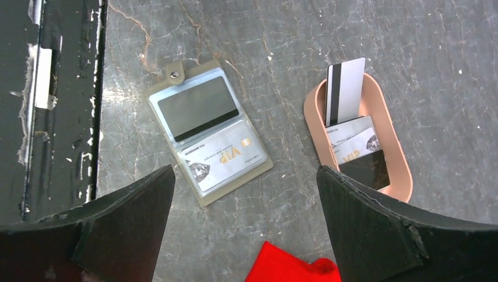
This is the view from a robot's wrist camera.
### Scanning the photo from its right edge to its left, does the centre come before or after the card holder at (398, 189)?
(A) after
(B) before
A

### Pushing the dark glossy card at (365, 168) from its left side in the image, would it travel toward the edge or the middle of the photo?
(A) the middle
(B) the edge
B

### If the robot's leftward approach in the camera view was meant to end in line with the dark glossy card at (365, 168), which error did it make, overshot or stopped short?
(A) stopped short
(B) overshot
B

